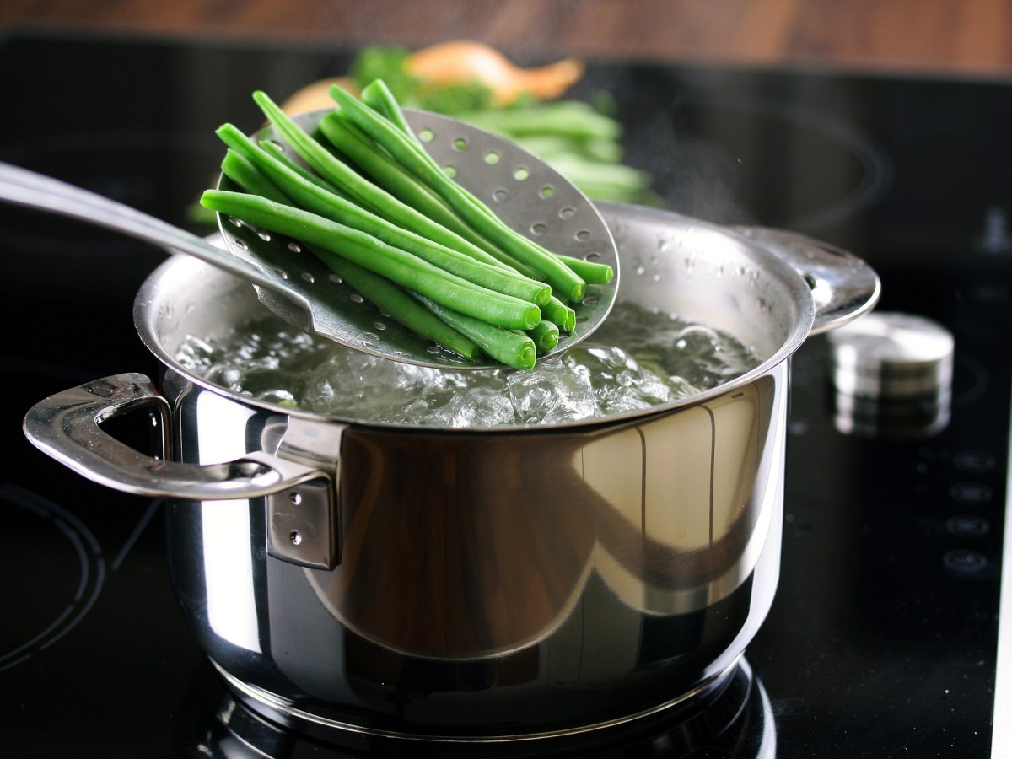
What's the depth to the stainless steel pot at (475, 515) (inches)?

20.3 in

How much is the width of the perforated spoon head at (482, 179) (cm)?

11.2 cm

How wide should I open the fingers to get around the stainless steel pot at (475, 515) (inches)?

6.5 in

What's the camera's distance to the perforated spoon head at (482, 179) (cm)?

66.5 cm

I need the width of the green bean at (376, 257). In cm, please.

0.9 cm

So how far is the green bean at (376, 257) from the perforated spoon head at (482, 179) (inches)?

3.2 in

